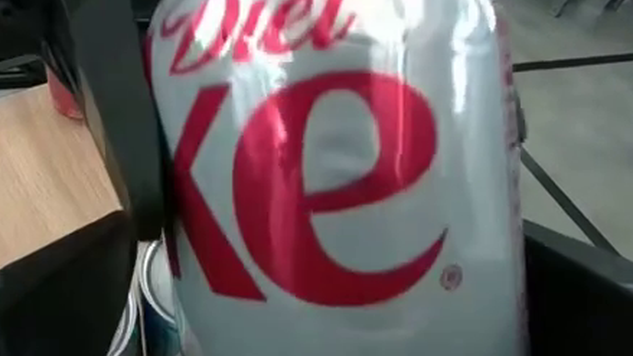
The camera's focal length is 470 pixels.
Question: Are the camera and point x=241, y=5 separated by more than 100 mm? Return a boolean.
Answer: false

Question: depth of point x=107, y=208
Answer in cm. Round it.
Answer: 33 cm.

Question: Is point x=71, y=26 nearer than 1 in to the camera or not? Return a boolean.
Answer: false

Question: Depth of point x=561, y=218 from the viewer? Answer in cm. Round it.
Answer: Point x=561, y=218 sits about 197 cm away.

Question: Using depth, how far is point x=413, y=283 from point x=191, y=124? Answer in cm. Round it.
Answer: 4 cm

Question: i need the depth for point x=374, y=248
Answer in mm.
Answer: Roughly 67 mm.

